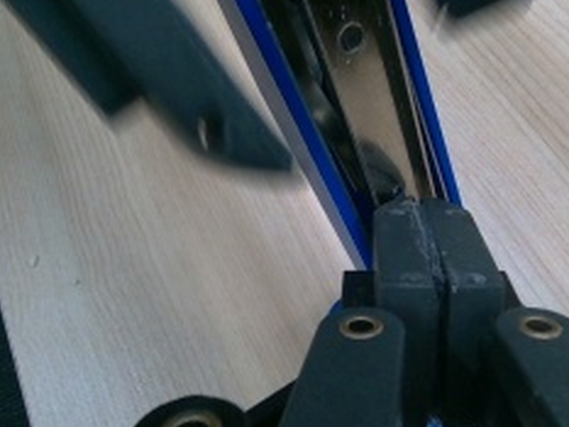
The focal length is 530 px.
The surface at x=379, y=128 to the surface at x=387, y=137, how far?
Best guess: 0.2 centimetres.
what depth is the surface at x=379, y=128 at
That's 9.5 centimetres.
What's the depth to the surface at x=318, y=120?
I'd estimate 9.5 centimetres.
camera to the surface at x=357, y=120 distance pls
I'd say 9.5 centimetres.
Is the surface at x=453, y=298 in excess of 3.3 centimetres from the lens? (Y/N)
Y
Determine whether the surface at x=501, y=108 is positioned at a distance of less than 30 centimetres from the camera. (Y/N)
Y
